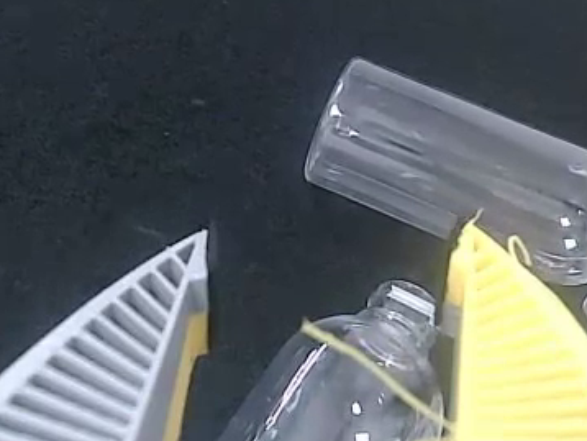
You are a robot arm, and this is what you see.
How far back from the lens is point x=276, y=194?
approximately 24.8 centimetres
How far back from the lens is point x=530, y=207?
approximately 22.5 centimetres
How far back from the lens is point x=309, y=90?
approximately 28.1 centimetres
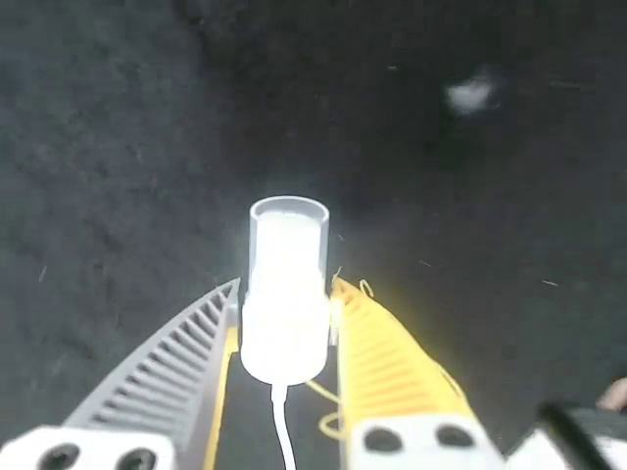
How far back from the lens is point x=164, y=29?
approximately 11.5 centimetres
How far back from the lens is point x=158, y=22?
approximately 11.4 centimetres
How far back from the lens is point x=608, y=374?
approximately 20.3 centimetres
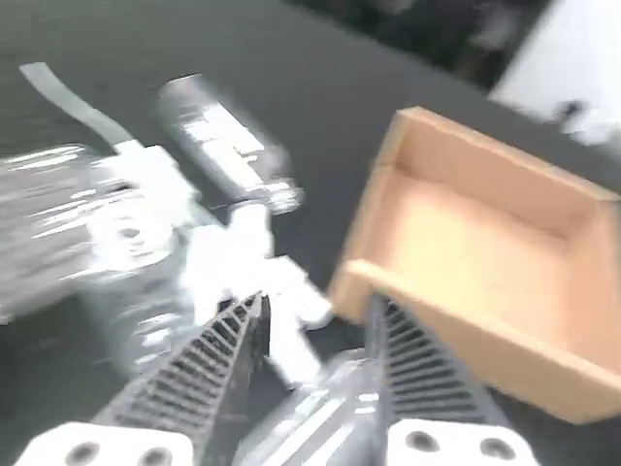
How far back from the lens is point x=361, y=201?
approximately 29.6 centimetres
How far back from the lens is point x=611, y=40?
approximately 135.7 centimetres
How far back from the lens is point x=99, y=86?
approximately 30.5 centimetres
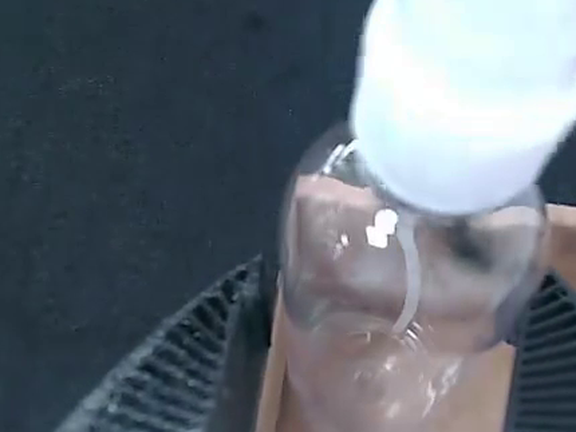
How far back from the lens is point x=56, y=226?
approximately 18.4 centimetres
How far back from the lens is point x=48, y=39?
approximately 22.0 centimetres
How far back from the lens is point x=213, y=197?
approximately 18.9 centimetres
